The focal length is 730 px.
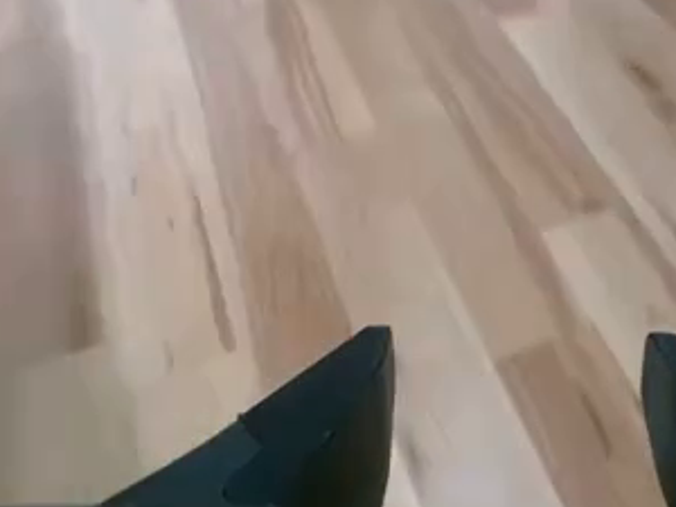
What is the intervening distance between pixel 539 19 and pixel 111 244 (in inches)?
9.77

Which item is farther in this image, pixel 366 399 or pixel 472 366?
pixel 472 366

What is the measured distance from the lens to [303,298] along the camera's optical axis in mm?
297

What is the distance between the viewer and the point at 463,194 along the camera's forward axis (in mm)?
319

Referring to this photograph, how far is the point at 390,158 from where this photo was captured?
338 millimetres

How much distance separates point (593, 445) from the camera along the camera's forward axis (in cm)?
24.2

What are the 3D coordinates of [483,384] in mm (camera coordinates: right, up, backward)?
(53, -48, -263)

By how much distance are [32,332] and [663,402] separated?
267mm

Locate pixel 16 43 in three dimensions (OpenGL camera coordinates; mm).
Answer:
(-169, 113, -424)

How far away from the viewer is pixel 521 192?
31.6 centimetres

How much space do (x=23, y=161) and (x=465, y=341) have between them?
0.740 feet

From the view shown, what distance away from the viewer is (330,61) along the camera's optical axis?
1.267ft

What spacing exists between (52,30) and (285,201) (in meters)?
0.191

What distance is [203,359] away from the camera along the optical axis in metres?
0.287

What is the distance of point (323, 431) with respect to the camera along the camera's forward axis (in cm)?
7.4

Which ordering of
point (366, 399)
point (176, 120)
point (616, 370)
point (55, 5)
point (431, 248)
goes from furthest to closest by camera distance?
point (55, 5) > point (176, 120) > point (431, 248) > point (616, 370) > point (366, 399)

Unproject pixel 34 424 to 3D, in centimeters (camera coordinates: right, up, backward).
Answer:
(-10.5, -6.0, -28.0)

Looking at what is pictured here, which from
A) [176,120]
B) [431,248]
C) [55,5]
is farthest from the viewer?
[55,5]

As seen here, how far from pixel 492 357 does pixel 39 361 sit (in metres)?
0.170

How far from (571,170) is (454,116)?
2.56 inches

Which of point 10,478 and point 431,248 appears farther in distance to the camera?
point 431,248

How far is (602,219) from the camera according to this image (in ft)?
0.986

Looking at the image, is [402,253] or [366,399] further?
[402,253]
